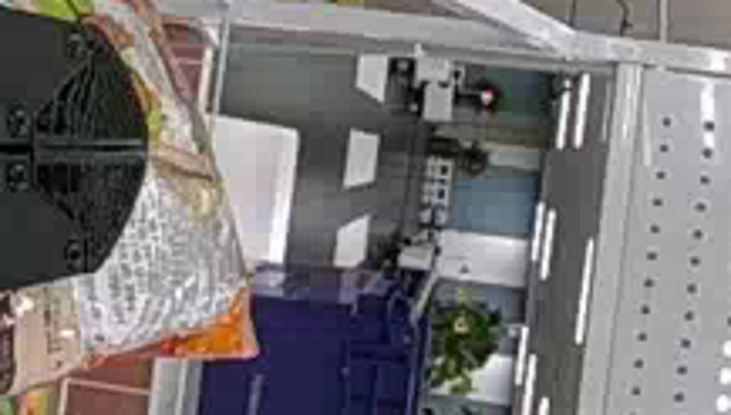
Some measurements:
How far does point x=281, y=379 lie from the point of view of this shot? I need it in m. ~1.125 metres
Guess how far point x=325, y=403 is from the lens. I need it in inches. ~43.8 inches
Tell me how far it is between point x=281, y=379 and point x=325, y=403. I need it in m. ~0.075 metres
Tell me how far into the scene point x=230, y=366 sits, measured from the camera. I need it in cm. ~114.2 centimetres
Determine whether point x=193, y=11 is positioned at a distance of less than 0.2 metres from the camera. no
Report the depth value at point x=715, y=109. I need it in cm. ~42.1 centimetres
